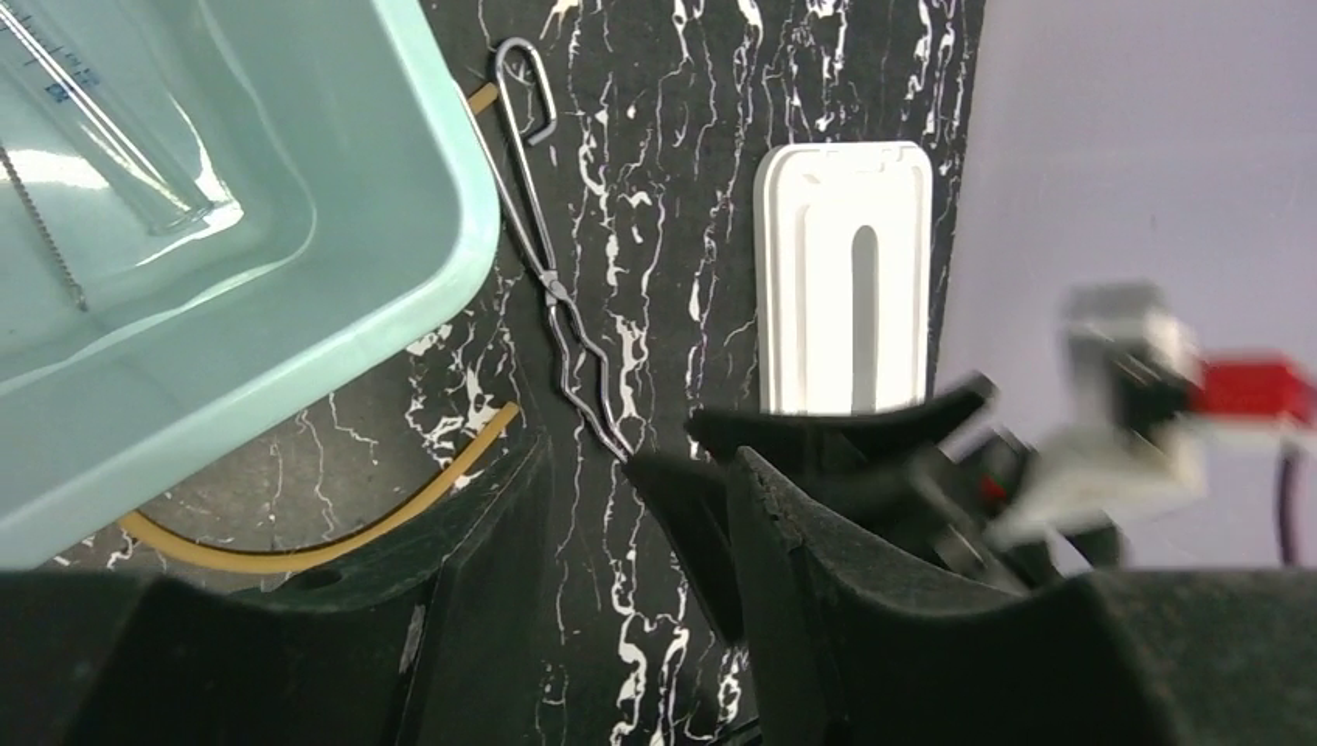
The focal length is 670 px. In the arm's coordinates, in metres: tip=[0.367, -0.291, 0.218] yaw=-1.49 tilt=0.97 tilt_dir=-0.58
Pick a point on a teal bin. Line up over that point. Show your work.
Teal bin: pixel (281, 104)
Going straight down, the gripper lands at: (339, 363)
Offset right in the picture ≈ -0.033 m
Offset up in the picture ≈ 0.094 m
Picture right, in the arm's axes = (cos(yaw), sin(yaw)) = (cos(-1.49), sin(-1.49)) = (0.081, -0.997)
Picture up, in the arm's axes = (-sin(yaw), cos(yaw)) = (0.997, 0.081)
Move = offset right × picture right + offset up × picture up = -0.033 × (0.081, -0.997) + 0.094 × (0.997, 0.081) = (0.091, 0.041) m
Goal = tip + move = (0.367, -0.291) + (0.091, 0.041) = (0.458, -0.250) m
Distance to move = √(0.091² + 0.041²) = 0.100 m
Lined up before moving (within 0.02 m)? 0.100 ≥ 0.02, so no
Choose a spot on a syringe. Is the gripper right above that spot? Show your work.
Syringe: pixel (42, 62)
Going straight down, the gripper lands at: (339, 363)
Offset right in the picture ≈ -0.088 m
Offset up in the picture ≈ 0.107 m
Picture right, in the arm's axes = (cos(yaw), sin(yaw)) = (cos(-1.49), sin(-1.49)) = (0.081, -0.997)
Picture up, in the arm's axes = (-sin(yaw), cos(yaw)) = (0.997, 0.081)
Move = offset right × picture right + offset up × picture up = -0.088 × (0.081, -0.997) + 0.107 × (0.997, 0.081) = (0.100, 0.096) m
Goal = tip + move = (0.367, -0.291) + (0.100, 0.096) = (0.467, -0.195) m
Distance to move = √(0.100² + 0.096²) = 0.139 m
Lined up (within 0.02 m)? 0.139 ≥ 0.02, so no
